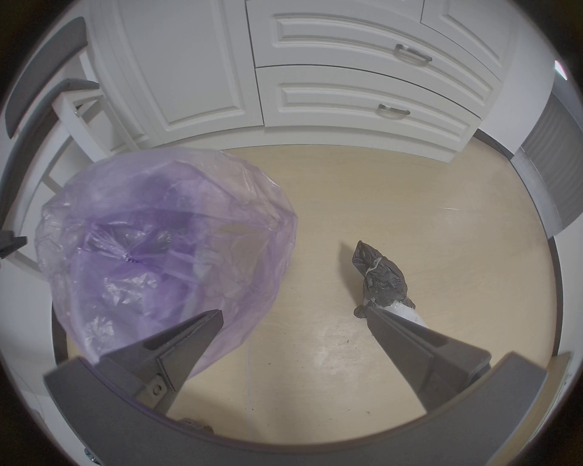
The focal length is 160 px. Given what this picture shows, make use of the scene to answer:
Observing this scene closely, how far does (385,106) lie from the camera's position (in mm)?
338

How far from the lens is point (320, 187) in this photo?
0.430 metres

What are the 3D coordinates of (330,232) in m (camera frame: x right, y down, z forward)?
(0.095, -0.001, 0.370)

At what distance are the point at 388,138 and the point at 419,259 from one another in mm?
423

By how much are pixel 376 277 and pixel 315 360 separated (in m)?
0.202

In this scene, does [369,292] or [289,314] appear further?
[289,314]

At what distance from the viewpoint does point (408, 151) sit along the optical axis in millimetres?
486

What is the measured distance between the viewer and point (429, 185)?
0.430 metres

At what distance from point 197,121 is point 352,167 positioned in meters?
0.530

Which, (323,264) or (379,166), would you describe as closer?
(323,264)

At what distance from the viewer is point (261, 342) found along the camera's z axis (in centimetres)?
27.4

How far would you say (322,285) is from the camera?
0.319m

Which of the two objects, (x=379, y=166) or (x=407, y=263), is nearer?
(x=407, y=263)

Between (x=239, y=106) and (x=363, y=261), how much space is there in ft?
1.716

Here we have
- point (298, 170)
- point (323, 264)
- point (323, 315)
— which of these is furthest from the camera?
point (298, 170)

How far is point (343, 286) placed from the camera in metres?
0.315

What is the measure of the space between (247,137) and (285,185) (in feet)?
0.810

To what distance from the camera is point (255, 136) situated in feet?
1.594

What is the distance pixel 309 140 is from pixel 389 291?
1.684ft

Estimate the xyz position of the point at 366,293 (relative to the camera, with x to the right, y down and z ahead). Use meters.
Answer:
(0.129, 0.102, 0.242)

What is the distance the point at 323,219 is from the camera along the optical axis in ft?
1.265

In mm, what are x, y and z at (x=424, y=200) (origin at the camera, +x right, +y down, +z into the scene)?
(423, -102, 402)

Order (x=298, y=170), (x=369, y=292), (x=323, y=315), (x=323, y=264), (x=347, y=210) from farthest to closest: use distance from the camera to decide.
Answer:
(x=298, y=170) → (x=347, y=210) → (x=323, y=264) → (x=323, y=315) → (x=369, y=292)
